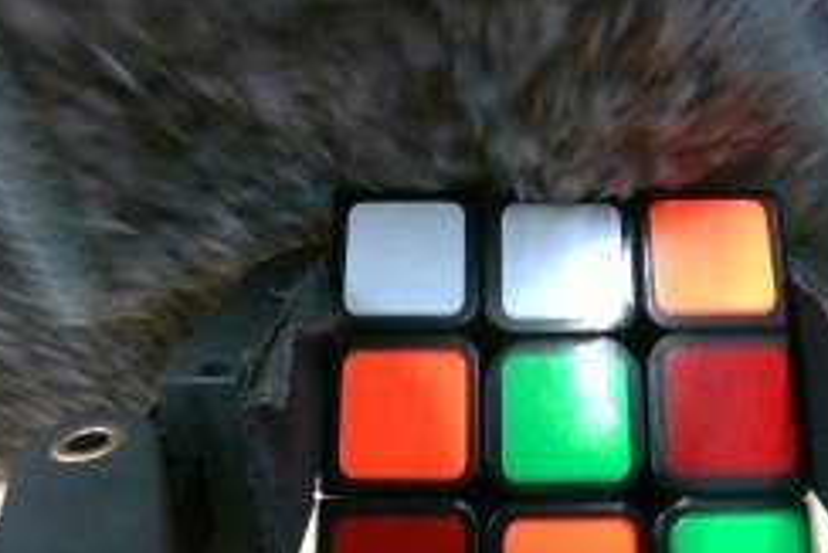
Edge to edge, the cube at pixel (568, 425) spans 1.7 centimetres.
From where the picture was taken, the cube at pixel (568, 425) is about 9.4 centimetres away.
